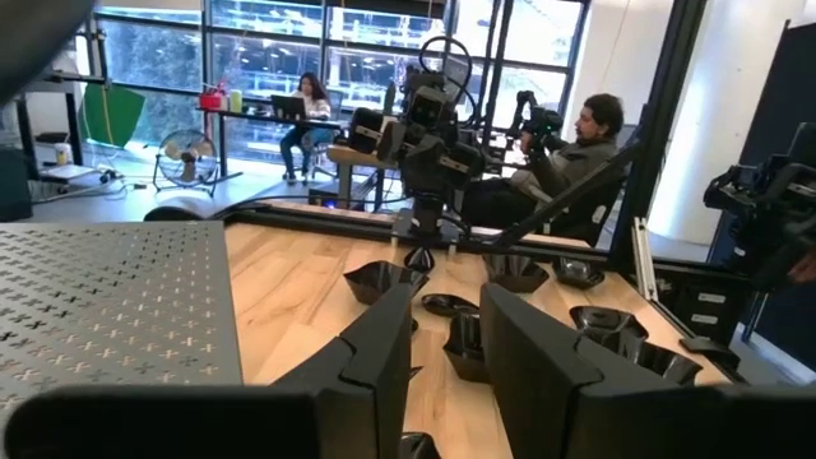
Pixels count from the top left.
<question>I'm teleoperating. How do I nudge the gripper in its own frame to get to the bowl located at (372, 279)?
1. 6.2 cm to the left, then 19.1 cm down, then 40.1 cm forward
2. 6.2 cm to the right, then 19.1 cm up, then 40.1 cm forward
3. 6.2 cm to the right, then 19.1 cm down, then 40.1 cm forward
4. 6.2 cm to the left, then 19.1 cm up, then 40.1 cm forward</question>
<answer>1. 6.2 cm to the left, then 19.1 cm down, then 40.1 cm forward</answer>
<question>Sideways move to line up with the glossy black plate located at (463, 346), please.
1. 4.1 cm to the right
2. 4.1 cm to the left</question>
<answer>1. 4.1 cm to the right</answer>
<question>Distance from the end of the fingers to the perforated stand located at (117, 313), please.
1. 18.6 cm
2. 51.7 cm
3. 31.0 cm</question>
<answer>1. 18.6 cm</answer>
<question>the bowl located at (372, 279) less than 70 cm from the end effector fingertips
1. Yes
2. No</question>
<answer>1. Yes</answer>
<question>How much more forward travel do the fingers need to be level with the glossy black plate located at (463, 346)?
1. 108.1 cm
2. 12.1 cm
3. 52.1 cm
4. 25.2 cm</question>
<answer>4. 25.2 cm</answer>
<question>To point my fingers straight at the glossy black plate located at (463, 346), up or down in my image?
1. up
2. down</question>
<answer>2. down</answer>
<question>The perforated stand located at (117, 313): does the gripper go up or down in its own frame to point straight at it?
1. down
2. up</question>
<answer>1. down</answer>
